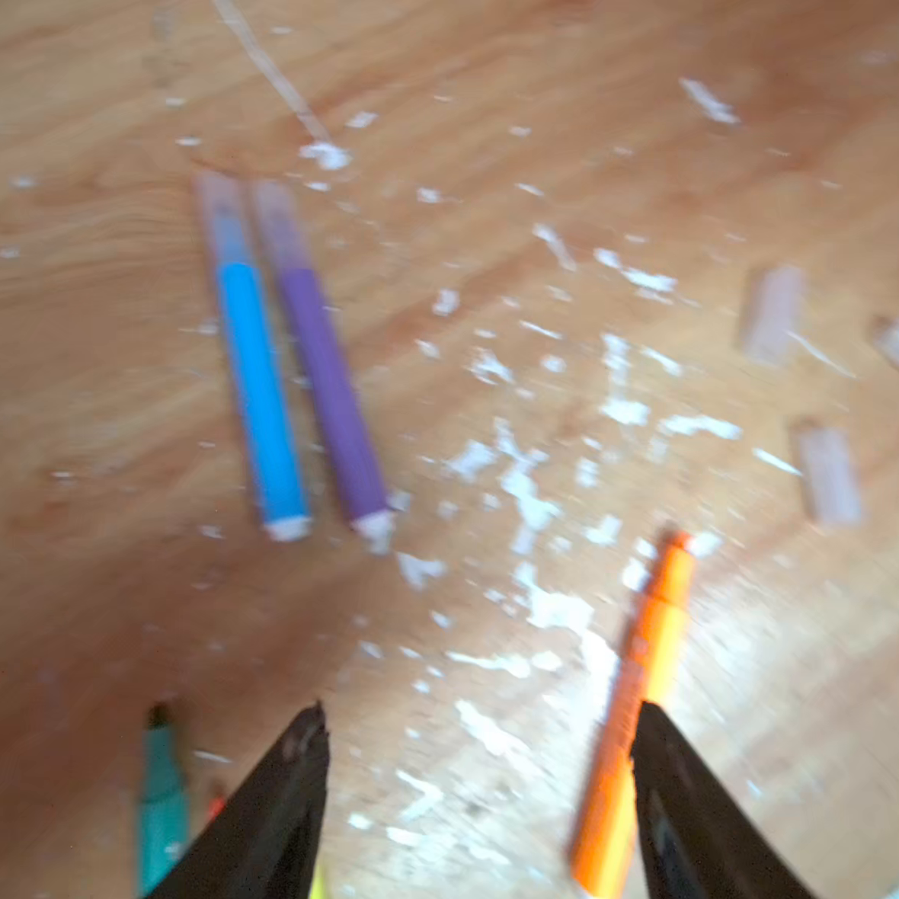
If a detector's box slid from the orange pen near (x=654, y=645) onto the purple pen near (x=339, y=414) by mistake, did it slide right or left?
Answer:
Left
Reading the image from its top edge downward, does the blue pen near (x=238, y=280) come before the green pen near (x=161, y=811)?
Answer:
Yes
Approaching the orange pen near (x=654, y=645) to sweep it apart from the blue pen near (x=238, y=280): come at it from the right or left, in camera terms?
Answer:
Left
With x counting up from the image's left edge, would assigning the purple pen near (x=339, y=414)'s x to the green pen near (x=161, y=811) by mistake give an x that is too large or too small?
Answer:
Too large
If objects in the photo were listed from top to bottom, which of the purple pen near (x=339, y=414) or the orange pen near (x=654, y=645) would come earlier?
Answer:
The purple pen
